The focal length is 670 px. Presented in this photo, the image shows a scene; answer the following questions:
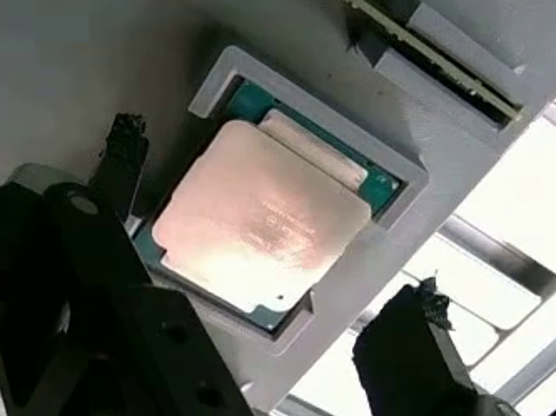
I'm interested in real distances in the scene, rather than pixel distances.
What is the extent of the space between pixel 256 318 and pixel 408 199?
50 mm

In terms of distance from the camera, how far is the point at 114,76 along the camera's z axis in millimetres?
159

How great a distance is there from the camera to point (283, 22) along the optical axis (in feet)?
0.513

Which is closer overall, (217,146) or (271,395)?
(217,146)

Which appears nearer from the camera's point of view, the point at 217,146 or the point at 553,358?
the point at 217,146

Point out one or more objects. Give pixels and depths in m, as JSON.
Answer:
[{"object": "cpu", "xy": [246, 224], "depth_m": 0.161}]

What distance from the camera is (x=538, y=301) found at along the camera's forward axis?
20.4 cm

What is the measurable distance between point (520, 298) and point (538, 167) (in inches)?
1.65

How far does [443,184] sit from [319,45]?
0.159 ft

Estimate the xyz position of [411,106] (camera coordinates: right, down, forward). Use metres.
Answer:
(0.032, -0.024, 0.166)

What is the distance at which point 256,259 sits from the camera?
166 mm

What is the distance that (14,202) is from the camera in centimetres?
10.4

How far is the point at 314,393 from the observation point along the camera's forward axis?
0.215 m

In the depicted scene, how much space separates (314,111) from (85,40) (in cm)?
5.5

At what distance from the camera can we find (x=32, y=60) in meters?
0.156

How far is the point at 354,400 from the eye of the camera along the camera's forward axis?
21.8cm

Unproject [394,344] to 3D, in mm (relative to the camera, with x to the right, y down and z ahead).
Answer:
(25, 29, 142)

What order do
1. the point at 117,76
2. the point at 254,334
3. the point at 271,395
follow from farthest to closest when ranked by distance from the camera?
the point at 271,395 > the point at 254,334 > the point at 117,76
